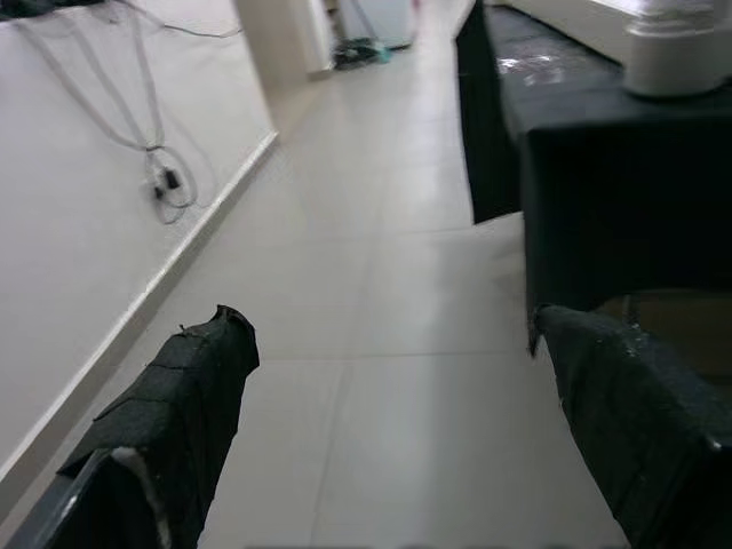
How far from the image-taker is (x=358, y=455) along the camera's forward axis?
2.994ft

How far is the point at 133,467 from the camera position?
6.1 centimetres

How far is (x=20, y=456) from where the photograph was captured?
39.25 inches

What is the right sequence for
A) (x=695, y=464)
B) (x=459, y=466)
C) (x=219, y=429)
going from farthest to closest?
(x=459, y=466) → (x=219, y=429) → (x=695, y=464)

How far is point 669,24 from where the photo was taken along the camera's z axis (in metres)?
0.336

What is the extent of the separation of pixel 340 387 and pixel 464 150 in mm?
597

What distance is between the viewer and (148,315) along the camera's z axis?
1.374 m

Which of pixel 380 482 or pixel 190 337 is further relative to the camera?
pixel 380 482

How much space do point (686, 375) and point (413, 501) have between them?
33.79 inches

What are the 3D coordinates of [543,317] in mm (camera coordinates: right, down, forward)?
(41, 10, 106)

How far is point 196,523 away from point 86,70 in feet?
4.750

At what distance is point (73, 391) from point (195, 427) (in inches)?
50.06

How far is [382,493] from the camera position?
85.1 centimetres

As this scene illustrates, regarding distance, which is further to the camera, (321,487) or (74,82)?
(74,82)

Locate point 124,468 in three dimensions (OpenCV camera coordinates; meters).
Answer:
(-0.031, 0.025, 0.060)

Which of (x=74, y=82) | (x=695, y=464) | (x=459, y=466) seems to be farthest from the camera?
(x=74, y=82)

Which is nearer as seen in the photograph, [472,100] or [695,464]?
[695,464]

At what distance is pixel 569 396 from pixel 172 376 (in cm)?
7.4

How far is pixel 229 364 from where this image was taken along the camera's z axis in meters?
0.089

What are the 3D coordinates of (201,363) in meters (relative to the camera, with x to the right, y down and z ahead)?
(-0.027, 0.015, 0.078)

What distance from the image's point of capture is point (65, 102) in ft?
3.782

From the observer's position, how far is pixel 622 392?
2.98 inches

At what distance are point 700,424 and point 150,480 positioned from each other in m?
0.074
